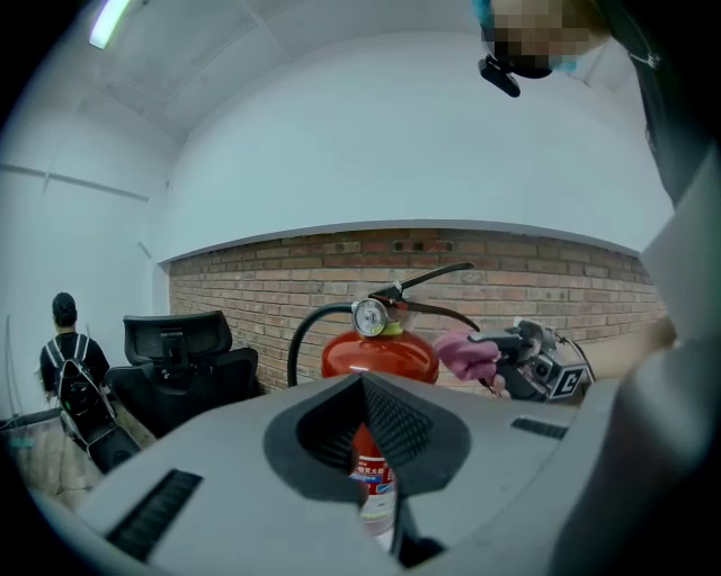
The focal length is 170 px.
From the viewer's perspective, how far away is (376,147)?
51.1cm

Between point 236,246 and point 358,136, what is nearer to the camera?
point 358,136

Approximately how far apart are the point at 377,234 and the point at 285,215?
38.0cm

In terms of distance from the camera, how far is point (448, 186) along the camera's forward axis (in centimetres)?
45.7

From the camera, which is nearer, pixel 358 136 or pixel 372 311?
pixel 372 311

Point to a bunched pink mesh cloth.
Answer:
(468, 354)

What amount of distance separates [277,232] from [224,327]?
412 millimetres

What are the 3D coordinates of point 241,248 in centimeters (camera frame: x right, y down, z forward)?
(-70.1, -25.0, 88.2)

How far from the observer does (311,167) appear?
581 mm

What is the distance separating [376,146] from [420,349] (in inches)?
26.90

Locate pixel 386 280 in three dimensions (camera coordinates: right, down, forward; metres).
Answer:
(0.110, -0.036, 0.661)

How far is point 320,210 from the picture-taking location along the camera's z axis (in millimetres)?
574

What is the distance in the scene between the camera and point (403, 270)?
64.3cm

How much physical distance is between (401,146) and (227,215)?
35.00 inches

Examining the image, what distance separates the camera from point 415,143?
476 mm

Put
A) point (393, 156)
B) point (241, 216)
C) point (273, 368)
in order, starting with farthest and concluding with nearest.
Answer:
point (273, 368) > point (241, 216) > point (393, 156)

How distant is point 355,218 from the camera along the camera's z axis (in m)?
0.541

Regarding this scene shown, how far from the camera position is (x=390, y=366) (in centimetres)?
13.7
